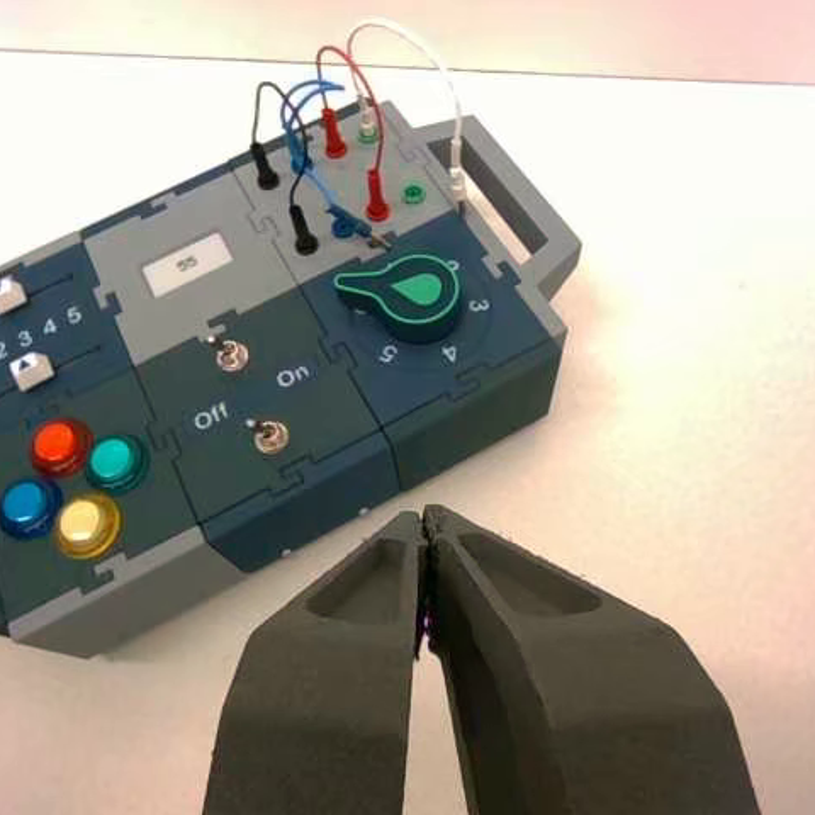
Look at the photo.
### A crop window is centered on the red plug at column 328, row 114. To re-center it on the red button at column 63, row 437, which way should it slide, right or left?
left

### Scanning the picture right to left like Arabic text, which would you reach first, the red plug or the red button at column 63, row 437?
the red plug

